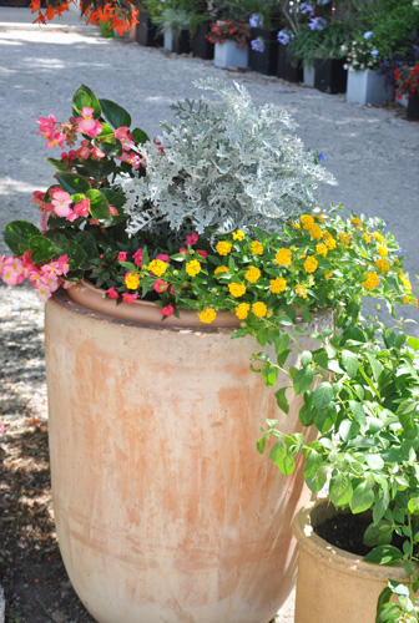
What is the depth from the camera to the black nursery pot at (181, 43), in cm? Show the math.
Opposite edges: (182, 30), (182, 53)
Real span parallel to the image plane ≈ 35.0 cm
Span in pixels = 53 − 30 = 23 px
Focal length ≈ 850 px
Depth = focal length × real span / span in pixels = 850 × 35.0 / 23 = 1293.5 cm
